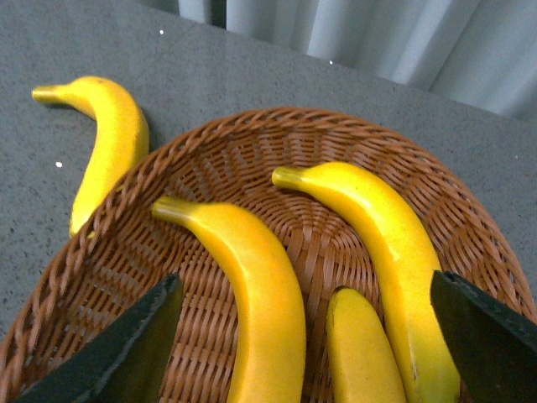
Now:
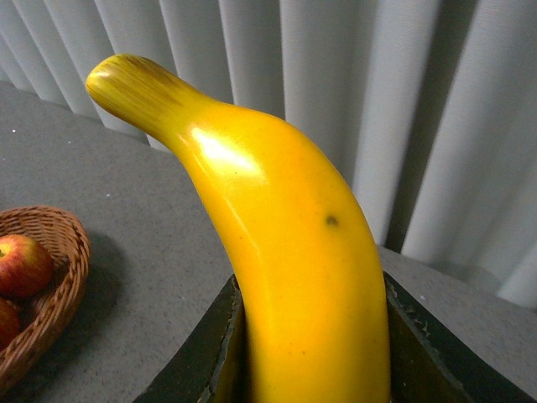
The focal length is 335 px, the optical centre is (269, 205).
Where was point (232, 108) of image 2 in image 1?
moved
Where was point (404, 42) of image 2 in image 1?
out of view
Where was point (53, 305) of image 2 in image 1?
out of view
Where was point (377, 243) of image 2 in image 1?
[200, 24]
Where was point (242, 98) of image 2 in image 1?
out of view
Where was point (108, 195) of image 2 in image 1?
out of view
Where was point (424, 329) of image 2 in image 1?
on the gripper
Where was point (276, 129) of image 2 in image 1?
moved
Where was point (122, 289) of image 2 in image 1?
out of view
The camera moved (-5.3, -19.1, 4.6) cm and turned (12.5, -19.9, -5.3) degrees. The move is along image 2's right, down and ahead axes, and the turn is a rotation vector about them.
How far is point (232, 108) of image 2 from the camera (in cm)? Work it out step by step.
Same point in image 1: it moved, so can't triangulate
Depth ≈ 9.8 cm
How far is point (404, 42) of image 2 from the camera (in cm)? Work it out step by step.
Same point in image 1: out of view, so can't triangulate
Depth ≈ 27.8 cm
